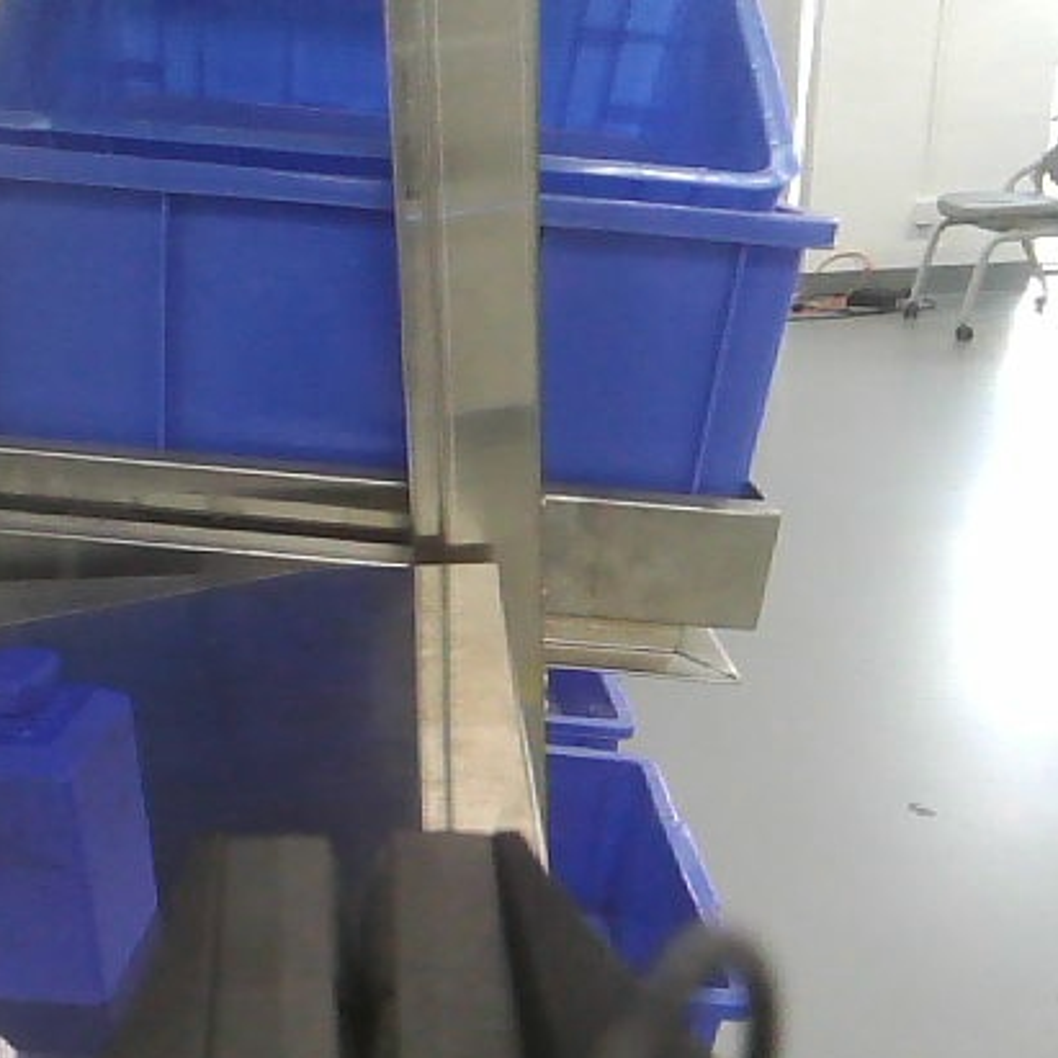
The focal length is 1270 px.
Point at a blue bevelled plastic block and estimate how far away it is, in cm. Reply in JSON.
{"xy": [27, 791], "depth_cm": 30.6}
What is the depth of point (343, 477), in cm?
65.6
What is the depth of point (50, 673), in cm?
32.1
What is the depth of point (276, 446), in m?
0.68
